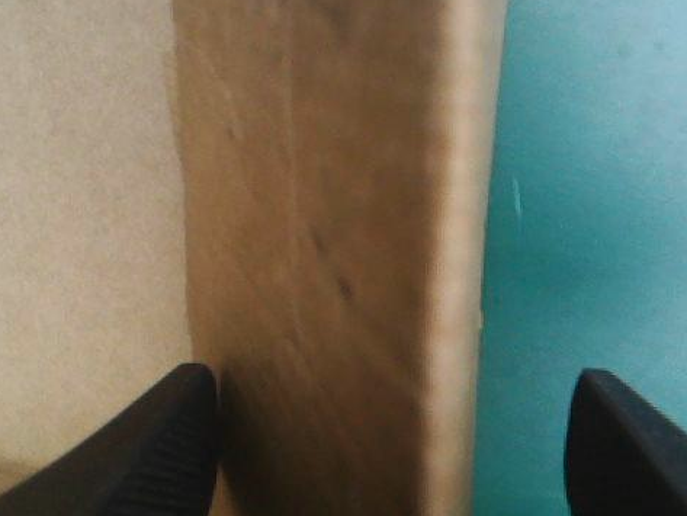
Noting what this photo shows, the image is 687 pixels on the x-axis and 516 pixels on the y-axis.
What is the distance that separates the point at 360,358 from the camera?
0.090 m

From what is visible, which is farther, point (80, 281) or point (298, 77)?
point (80, 281)

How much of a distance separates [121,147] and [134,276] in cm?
3.0

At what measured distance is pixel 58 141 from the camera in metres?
0.161

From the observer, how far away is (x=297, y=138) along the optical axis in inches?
3.90

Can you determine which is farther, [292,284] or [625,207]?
[625,207]

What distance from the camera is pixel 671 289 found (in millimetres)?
158

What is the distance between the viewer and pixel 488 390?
0.172 meters

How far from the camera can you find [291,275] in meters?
0.104

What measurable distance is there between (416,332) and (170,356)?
0.102 m

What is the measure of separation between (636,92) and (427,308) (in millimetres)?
96

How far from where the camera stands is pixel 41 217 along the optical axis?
6.56 inches

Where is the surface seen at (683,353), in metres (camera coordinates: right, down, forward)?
(0.077, 0.022, 0.161)

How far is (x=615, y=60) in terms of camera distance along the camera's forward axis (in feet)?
0.487

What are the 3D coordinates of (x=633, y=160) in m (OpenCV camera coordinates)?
(0.063, -0.021, 0.153)

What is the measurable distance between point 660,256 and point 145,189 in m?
0.115

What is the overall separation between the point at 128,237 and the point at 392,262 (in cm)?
9.8

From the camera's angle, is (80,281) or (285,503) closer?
(285,503)

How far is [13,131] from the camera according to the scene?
16.2 centimetres

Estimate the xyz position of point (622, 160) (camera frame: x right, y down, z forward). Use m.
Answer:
(0.061, -0.021, 0.153)
